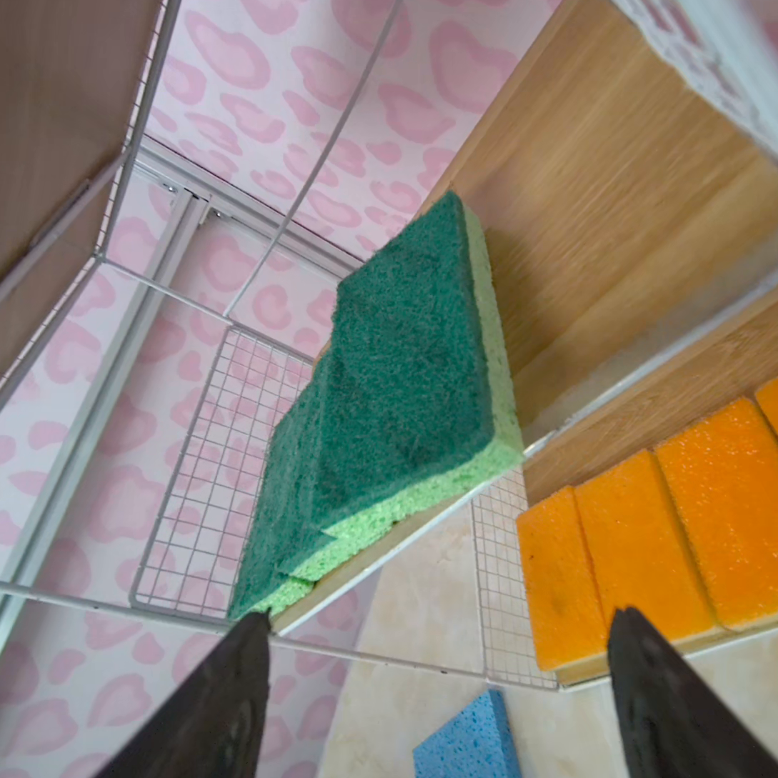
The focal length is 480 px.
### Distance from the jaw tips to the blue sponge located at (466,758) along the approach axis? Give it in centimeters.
It's 16.2 centimeters.

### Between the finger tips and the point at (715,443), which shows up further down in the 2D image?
In the 2D image, the finger tips appear further down.

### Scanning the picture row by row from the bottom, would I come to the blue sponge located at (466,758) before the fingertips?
Yes.

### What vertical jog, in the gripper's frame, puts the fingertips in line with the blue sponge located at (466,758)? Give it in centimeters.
The TCP, moving up or down in gripper coordinates to center on the blue sponge located at (466,758), needs to go 37.9 centimeters down.

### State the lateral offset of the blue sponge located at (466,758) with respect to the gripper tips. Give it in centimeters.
Roughly 2.8 centimeters to the right for the blue sponge located at (466,758).

